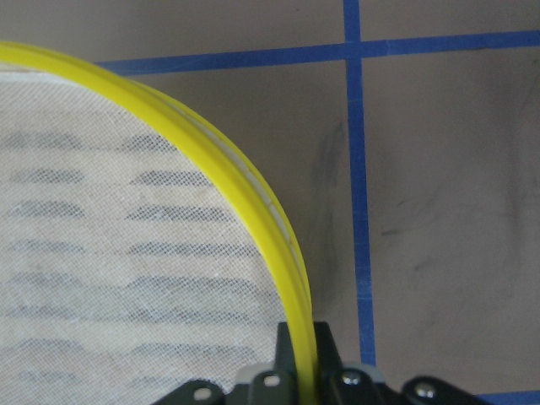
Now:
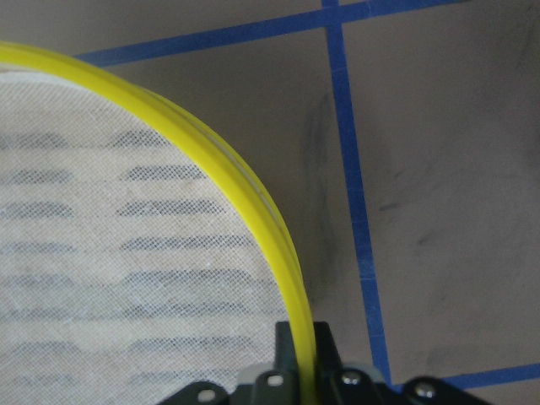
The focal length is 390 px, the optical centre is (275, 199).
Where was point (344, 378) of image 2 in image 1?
on the gripper
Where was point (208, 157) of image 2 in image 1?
moved
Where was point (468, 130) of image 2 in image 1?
[469, 168]
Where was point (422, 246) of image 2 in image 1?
[417, 272]
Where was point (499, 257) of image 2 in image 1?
[488, 289]
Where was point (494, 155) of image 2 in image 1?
[491, 193]
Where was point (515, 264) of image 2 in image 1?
[503, 296]
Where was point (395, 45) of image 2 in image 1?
[409, 83]
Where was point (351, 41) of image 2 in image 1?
[369, 75]
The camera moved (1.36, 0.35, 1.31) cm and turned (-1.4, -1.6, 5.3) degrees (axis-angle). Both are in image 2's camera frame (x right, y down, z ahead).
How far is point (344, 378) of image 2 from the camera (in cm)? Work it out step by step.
In image 1: it moves with the camera, so can't triangulate
Depth by eye ≈ 11.1 cm
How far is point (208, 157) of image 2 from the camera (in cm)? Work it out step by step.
In image 1: it moved, so can't triangulate
Depth by eye ≈ 12.4 cm
